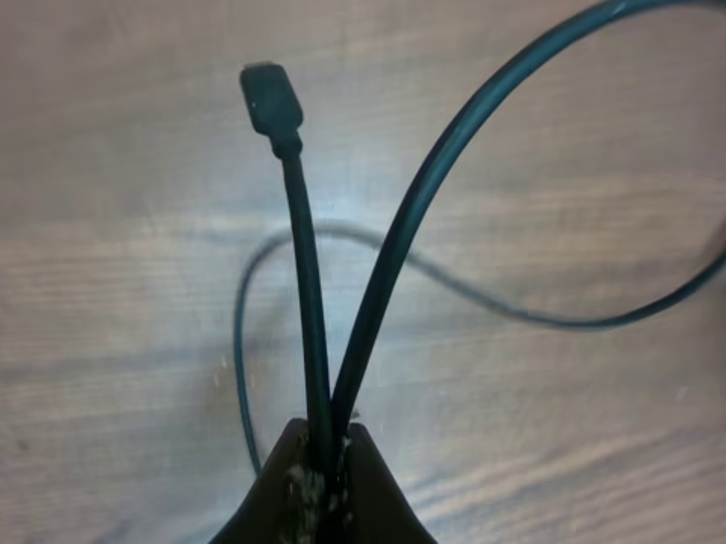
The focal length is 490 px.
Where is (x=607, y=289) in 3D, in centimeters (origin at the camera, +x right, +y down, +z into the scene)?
(15.6, 1.1, 32.3)

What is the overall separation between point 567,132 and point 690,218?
0.10 meters

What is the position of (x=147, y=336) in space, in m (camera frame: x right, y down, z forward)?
(-0.121, 0.036, 0.268)

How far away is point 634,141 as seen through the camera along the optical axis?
13.33 inches

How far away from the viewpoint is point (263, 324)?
28.1 centimetres

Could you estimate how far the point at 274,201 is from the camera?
289mm

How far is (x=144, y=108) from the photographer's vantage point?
280mm

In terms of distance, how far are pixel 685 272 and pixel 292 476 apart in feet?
1.14

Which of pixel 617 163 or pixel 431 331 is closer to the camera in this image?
pixel 431 331

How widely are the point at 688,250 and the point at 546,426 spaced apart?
0.507 feet

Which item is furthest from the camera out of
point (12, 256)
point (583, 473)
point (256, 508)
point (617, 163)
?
point (617, 163)

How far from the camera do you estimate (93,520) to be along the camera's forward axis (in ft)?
0.83

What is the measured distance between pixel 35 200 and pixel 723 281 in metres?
0.43

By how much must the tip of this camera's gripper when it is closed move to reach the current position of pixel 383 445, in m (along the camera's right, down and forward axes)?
(0.018, 0.067, 0.191)

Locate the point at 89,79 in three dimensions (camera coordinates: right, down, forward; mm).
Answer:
(-159, -112, 276)

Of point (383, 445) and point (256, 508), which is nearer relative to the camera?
point (256, 508)

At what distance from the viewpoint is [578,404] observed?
31.1 cm

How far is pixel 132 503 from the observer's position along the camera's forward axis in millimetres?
258

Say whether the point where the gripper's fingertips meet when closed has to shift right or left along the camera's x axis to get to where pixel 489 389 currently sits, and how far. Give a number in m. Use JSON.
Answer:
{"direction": "right", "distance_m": 0.082}

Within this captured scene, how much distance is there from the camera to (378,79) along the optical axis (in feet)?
1.01

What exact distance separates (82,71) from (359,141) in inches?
6.58

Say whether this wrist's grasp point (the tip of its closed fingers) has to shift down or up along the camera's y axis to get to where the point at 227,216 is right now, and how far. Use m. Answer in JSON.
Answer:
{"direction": "up", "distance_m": 0.066}

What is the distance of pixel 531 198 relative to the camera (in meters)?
0.32

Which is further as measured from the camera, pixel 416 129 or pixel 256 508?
pixel 416 129

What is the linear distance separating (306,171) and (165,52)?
0.11 m

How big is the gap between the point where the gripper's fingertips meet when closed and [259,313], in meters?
0.19

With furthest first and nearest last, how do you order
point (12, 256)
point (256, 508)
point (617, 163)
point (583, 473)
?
1. point (617, 163)
2. point (583, 473)
3. point (12, 256)
4. point (256, 508)
